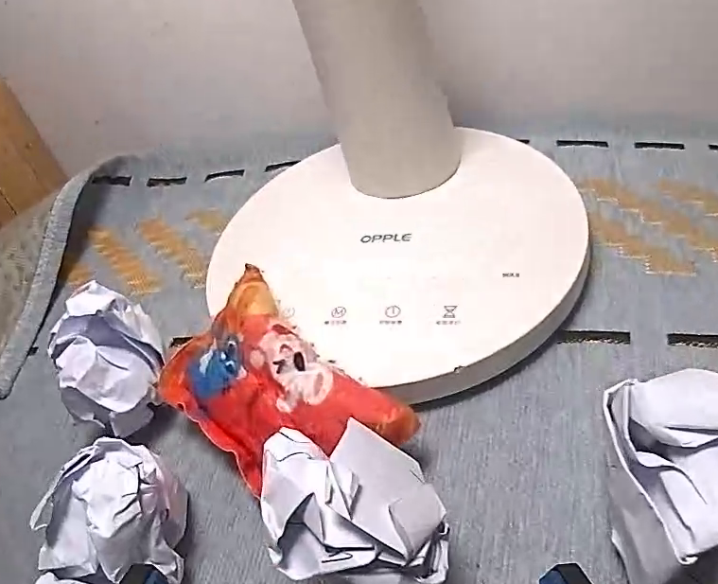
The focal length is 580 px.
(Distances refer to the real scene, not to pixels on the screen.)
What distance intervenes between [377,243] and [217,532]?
0.123m

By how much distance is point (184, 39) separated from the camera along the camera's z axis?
27.1 cm

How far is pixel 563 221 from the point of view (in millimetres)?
214

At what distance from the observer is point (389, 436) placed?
15.8cm

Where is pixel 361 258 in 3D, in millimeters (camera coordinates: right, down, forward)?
(1, -13, 225)

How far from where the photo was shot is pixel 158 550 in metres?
0.148

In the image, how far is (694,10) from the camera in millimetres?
232

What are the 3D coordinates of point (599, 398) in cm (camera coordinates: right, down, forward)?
(7.8, 3.2, 17.6)

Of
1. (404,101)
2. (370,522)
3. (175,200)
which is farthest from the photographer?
(175,200)

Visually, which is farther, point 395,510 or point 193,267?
point 193,267

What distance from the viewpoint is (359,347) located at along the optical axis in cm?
19.5

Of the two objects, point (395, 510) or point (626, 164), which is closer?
point (395, 510)

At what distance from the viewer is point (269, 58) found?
11.14 inches

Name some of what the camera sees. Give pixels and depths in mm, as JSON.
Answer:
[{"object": "paper ball", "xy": [361, 533], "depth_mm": 111}]

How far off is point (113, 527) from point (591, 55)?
29.2 cm

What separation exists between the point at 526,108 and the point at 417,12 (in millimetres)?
107

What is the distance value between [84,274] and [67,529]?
18.2 cm

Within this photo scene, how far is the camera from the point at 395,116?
0.760 ft
